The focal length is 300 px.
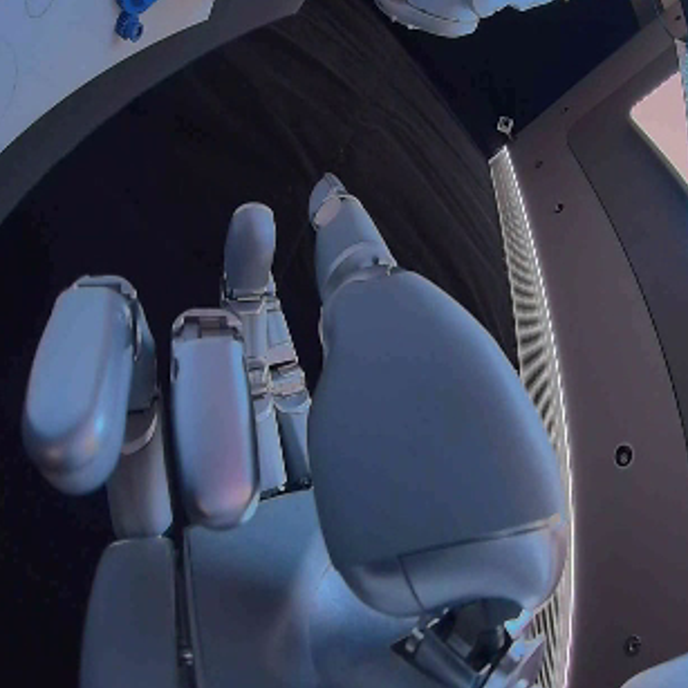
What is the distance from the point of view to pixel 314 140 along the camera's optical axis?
1013 mm

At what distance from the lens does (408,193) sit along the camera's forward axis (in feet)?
4.382

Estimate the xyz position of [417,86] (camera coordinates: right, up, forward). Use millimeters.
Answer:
(575, 1550, 1889)

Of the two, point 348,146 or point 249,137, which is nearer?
point 249,137

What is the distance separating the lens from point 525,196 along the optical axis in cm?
201.1

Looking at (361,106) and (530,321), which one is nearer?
(361,106)

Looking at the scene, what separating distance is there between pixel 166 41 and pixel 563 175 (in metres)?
2.417

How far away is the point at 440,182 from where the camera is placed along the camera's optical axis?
1.605 m

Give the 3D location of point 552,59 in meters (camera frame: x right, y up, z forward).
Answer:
(1.778, 1.853, 1.685)

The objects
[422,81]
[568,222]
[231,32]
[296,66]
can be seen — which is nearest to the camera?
[231,32]

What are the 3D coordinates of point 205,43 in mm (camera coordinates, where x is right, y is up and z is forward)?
(-202, 346, 317)

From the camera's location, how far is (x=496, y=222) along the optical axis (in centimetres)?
208.7

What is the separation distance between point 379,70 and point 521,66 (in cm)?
140.9

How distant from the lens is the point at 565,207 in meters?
1.621

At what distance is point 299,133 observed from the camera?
971 mm

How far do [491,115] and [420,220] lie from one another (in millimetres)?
1821

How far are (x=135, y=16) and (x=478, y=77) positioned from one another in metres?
2.826

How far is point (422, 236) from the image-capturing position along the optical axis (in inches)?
51.42

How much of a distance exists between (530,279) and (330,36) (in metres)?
1.736

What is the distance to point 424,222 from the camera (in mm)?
1350

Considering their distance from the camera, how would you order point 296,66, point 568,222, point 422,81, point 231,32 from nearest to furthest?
1. point 231,32
2. point 296,66
3. point 568,222
4. point 422,81

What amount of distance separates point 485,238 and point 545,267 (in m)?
0.435
